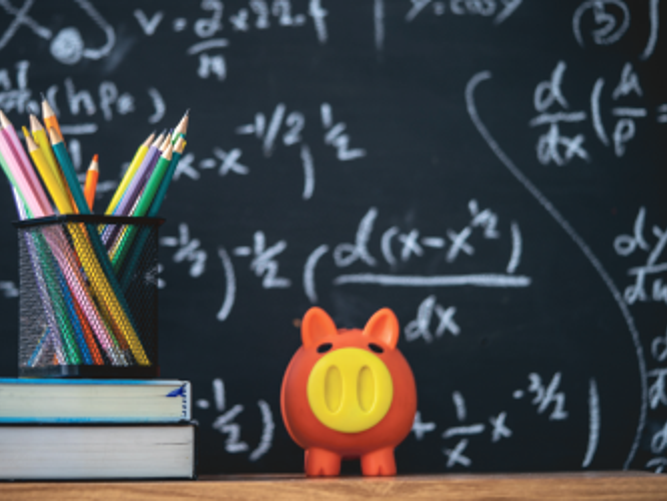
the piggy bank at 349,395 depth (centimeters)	96.5
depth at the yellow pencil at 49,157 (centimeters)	92.6
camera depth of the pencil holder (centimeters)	91.1
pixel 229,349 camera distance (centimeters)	110.0
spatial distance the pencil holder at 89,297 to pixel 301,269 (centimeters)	24.1
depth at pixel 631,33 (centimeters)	113.3
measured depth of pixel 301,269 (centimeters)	110.8
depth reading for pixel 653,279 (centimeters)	112.4
